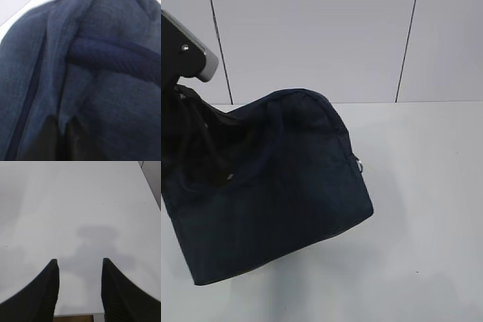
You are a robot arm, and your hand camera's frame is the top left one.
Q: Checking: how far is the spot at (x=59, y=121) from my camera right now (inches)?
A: 4.3
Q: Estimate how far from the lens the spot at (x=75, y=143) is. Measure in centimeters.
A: 8.8
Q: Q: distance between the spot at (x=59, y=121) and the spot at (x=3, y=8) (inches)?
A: 14.4
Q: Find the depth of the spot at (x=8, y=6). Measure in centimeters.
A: 41.5
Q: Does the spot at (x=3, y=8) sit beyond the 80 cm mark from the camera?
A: no
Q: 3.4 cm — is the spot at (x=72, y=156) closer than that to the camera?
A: no
